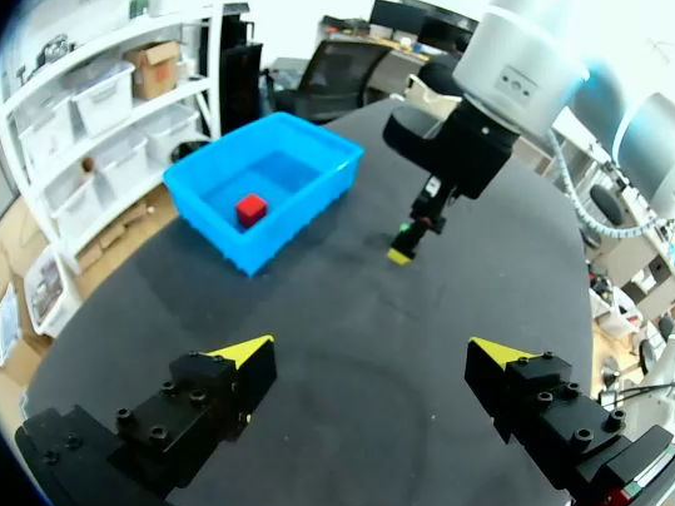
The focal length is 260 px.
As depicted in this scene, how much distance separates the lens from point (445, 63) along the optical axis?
1306 mm

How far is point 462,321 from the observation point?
11.53 inches

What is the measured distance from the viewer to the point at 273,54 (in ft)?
5.628

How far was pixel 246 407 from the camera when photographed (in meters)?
0.076

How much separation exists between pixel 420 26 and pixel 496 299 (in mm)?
2964

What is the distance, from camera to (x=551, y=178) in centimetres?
202.2

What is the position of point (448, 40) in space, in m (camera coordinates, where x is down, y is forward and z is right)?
(-2.180, 1.870, 1.059)

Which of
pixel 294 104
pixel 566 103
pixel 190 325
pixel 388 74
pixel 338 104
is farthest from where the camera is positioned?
pixel 388 74

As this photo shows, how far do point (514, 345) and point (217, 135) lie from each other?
1665mm

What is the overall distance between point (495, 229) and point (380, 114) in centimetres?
42.3

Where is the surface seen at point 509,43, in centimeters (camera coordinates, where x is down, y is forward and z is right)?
(-14.4, 10.8, 11.1)

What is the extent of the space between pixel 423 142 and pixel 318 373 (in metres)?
0.234

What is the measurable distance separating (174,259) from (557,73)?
1.358 ft

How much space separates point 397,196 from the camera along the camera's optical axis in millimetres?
419

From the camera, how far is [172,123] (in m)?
1.190

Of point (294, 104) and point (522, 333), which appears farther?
point (294, 104)

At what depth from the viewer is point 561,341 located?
28.6cm

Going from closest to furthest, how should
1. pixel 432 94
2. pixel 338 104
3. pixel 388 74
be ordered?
pixel 338 104
pixel 432 94
pixel 388 74

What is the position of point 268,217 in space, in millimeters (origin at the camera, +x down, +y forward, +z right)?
(-34, 252, -68)

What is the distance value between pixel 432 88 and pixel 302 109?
92.3cm

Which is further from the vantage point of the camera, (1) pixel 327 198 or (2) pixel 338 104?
(2) pixel 338 104

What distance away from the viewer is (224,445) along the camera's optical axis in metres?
0.177
